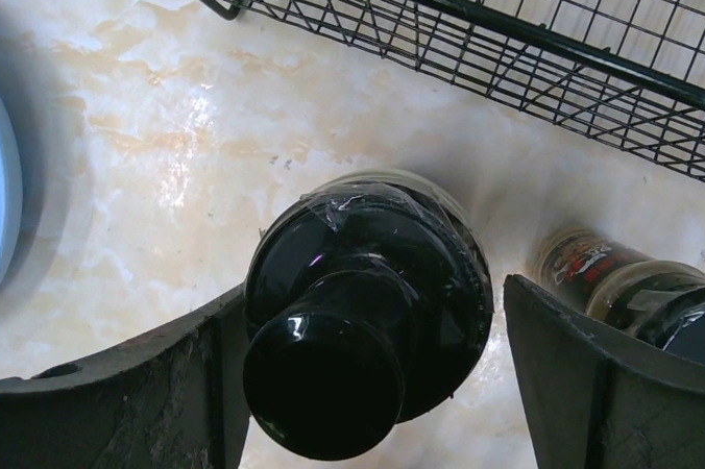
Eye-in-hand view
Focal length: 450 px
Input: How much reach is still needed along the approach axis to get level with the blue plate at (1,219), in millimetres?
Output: 41 mm
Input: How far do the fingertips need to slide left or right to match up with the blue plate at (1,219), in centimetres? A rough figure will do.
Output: left by 16 cm
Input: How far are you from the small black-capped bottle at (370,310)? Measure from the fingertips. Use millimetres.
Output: 70 mm
